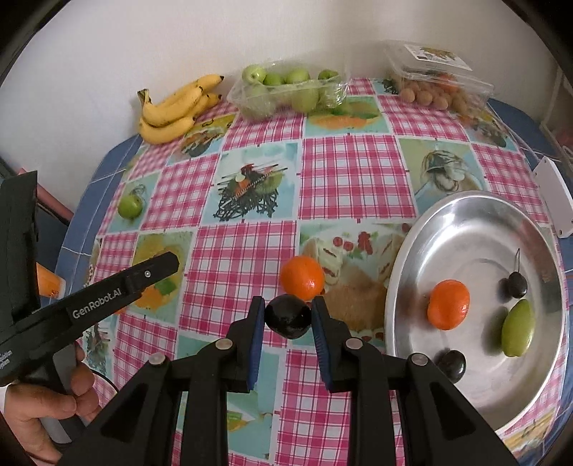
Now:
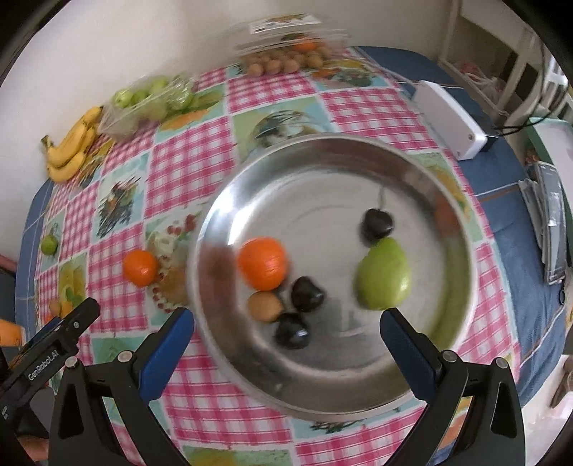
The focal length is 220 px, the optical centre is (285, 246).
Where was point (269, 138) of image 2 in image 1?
[438, 177]
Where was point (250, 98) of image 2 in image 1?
[412, 125]
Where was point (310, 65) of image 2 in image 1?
[455, 107]
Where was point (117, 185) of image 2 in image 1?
[250, 167]
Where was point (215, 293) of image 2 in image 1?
[400, 325]
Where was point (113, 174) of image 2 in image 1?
[243, 153]
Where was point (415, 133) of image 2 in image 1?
[535, 205]
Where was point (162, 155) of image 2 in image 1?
[318, 152]
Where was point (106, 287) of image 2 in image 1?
[223, 283]
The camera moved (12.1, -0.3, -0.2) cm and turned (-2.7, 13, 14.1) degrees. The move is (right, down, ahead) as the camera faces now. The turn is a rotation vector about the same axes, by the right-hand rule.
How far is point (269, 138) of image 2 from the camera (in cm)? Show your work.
Match in image 1: (438, 177)
Lens distortion: too large to triangulate
Depth ≈ 22.9 cm
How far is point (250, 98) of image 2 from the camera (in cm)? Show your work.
Match in image 1: (412, 125)
Lens distortion: too large to triangulate
Depth ≈ 25.5 cm
